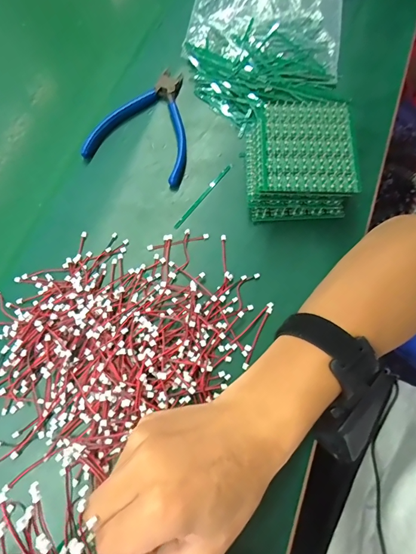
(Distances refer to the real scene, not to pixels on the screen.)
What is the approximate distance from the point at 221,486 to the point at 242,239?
216mm

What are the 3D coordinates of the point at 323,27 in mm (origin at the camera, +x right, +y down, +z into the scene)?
(138, -301, 437)

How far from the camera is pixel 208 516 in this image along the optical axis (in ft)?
0.589

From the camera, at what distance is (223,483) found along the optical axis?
18.9cm

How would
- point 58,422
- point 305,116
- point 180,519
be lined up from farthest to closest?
point 305,116 → point 58,422 → point 180,519

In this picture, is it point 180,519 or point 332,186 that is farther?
point 332,186

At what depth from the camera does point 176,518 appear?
168mm

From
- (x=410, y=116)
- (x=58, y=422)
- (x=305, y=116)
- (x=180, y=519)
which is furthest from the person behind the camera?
(x=410, y=116)

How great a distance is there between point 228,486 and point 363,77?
0.460 m

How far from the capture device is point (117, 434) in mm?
278

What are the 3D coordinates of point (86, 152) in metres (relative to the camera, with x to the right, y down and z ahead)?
(-0.123, -0.126, 0.368)

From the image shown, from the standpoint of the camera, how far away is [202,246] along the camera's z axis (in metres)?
0.344

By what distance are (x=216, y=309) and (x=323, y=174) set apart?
15.0cm

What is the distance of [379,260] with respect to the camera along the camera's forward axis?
262 millimetres

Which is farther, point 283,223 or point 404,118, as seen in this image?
point 404,118

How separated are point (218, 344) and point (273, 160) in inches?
6.53

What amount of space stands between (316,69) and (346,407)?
0.365 meters

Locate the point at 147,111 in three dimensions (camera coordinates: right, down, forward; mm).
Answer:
(-66, -182, 398)

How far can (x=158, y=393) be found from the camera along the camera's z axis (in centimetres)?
29.0

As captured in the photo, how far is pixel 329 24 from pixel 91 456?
0.521 meters

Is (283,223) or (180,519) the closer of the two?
(180,519)

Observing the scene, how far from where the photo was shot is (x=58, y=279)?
326mm

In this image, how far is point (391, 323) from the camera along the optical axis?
250mm
